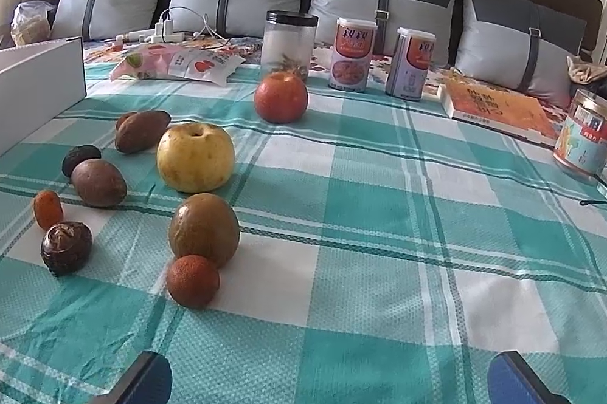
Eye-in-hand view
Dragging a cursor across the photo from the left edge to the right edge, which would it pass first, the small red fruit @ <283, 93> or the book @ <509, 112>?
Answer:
the small red fruit
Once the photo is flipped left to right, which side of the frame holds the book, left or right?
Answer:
left
